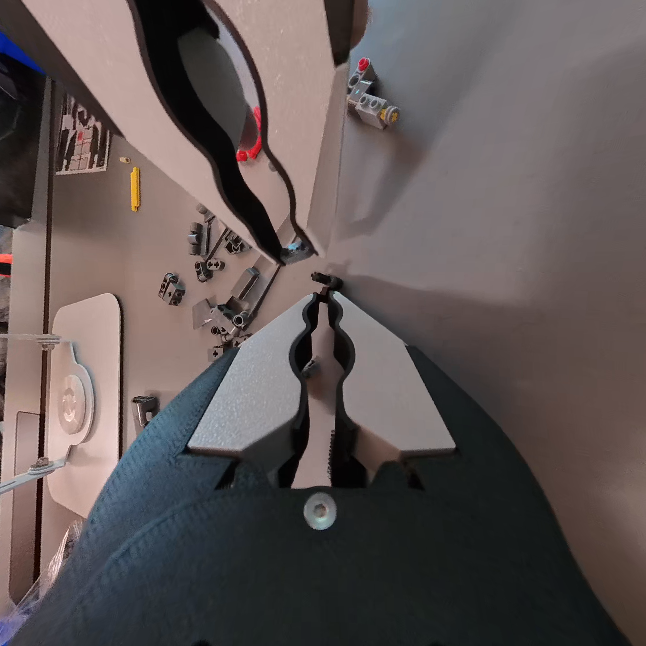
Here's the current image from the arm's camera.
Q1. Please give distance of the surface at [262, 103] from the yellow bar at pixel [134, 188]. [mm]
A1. 264mm

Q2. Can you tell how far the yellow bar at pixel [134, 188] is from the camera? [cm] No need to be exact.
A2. 26cm

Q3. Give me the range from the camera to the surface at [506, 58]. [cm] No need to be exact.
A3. 12cm

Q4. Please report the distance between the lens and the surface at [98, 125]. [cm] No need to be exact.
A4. 32cm

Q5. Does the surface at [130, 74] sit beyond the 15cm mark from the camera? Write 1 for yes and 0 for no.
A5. 0

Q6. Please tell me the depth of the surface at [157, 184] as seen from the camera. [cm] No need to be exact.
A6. 25cm

